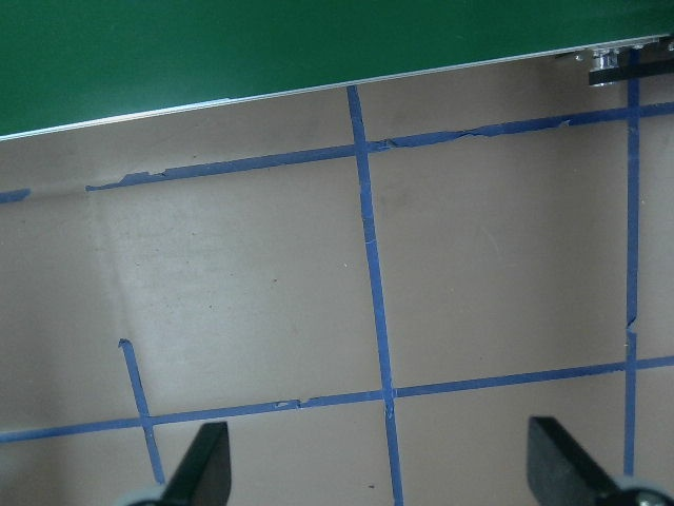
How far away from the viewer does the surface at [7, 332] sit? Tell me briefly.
473mm or so.

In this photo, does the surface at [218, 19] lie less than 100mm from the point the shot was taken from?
nope

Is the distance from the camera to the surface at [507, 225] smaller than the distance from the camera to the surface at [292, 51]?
nope

